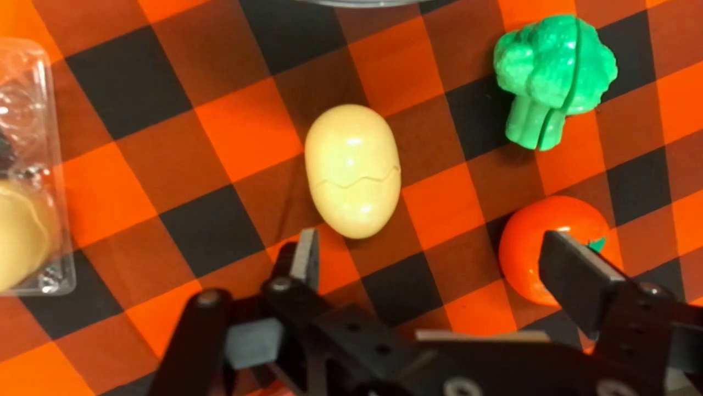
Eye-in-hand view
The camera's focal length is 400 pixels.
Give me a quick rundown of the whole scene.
A dark gripper is over a checkered orange and black cloth with toy food on it. There's a cream-colored egg with a jagged seam near the middle, a green broccoli at upper right and a red tomato below that, partly behind a gripper finger. A clear plastic container with something pale yellow inside is cut off at the left edge.
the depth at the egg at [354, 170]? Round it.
approximately 0.17 m
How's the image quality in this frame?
It's brightly lit and clear enough to make out the objects, with some glare on the shiny surfaces and a bit of softness overall.
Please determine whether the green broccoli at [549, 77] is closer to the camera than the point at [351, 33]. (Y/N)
Y
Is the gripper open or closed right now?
It looks open, with its dark fingers spread apart.
